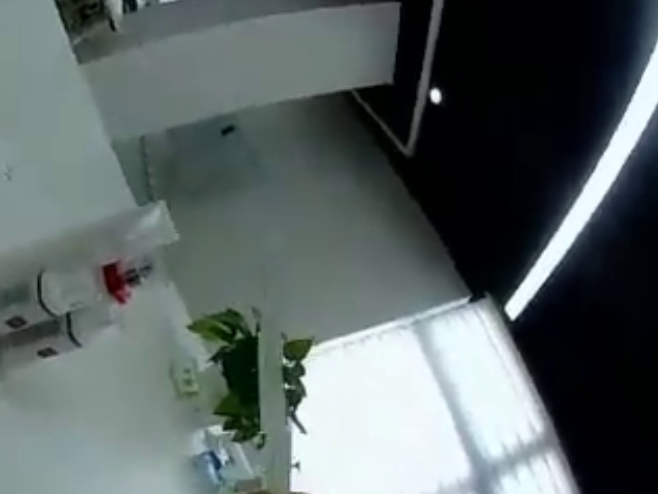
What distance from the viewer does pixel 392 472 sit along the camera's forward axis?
2.284m

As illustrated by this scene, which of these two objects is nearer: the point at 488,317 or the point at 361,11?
the point at 361,11

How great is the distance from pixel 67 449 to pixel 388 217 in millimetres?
3039

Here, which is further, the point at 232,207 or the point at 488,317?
the point at 232,207

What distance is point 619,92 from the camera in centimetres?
175.1

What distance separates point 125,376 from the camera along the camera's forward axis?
0.636m

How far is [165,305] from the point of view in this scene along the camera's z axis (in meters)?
1.233

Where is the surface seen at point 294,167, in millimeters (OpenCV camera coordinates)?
(-264, -631, 3466)

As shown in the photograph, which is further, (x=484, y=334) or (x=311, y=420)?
(x=484, y=334)

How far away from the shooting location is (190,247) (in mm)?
2970

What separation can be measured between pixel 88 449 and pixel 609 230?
2.470 m

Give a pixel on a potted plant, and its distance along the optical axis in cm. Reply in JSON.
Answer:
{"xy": [242, 359], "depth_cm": 108.7}

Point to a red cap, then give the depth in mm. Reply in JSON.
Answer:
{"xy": [115, 284], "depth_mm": 315}

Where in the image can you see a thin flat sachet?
(269,422)

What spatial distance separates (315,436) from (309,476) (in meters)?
0.238

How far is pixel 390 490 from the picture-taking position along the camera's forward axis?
221.7 cm

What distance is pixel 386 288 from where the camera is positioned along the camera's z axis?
2.940 metres

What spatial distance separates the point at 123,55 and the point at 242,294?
1700 millimetres

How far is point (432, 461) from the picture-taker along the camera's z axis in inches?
91.70

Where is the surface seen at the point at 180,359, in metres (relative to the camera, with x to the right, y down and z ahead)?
(-0.422, 0.319, 1.175)
